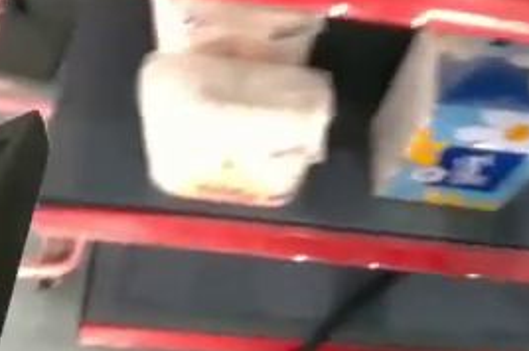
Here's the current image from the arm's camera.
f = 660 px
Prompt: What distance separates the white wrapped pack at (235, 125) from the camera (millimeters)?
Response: ~566 millimeters

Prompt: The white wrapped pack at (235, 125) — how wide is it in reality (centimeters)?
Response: ~16.2 centimeters

